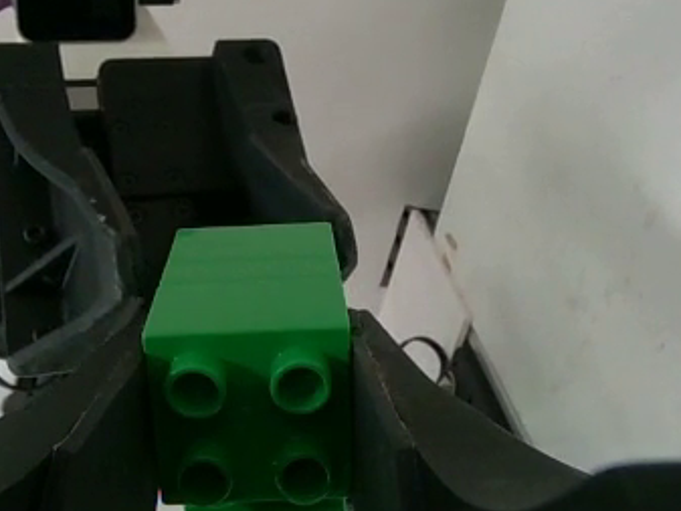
The distance between the lens and the spot at (102, 457) is 3.5 inches.
Measured from the camera, the spot at (197, 473) is 5.0 inches away.
The spot at (473, 388) has a depth from the camera of 22.2 inches.
